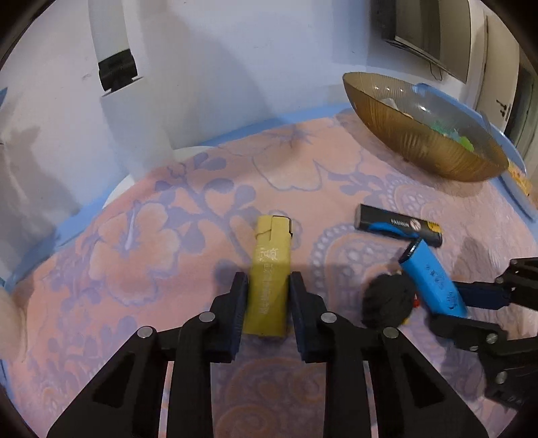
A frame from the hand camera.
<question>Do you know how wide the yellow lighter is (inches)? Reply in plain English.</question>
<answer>The yellow lighter: about 0.9in.</answer>
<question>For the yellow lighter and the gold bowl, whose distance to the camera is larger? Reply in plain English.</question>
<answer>The gold bowl is deeper.</answer>
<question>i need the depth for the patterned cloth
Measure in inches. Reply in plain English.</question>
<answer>Maybe 5.0in.</answer>
